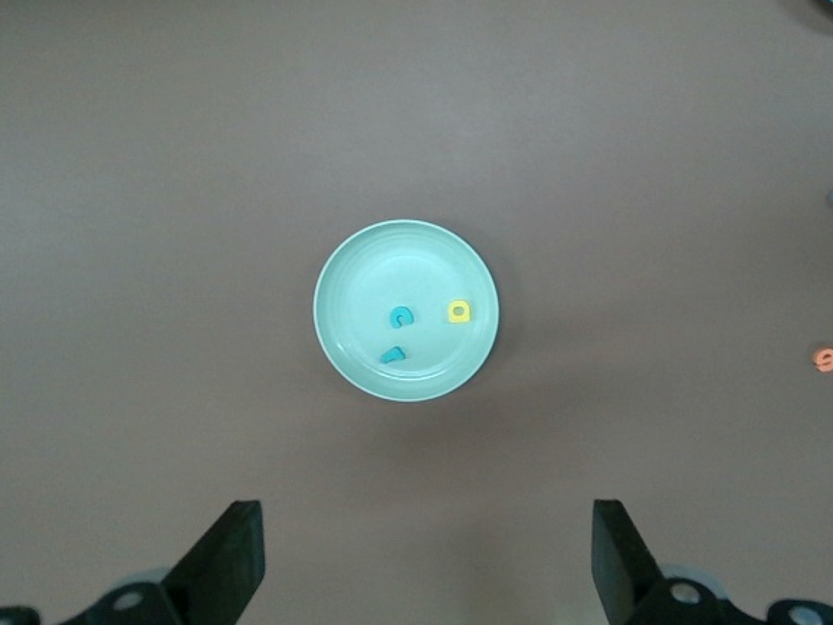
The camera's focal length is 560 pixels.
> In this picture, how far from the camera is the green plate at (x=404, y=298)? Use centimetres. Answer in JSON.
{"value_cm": 61.3}
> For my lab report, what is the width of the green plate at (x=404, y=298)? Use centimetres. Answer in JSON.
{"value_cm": 19.7}
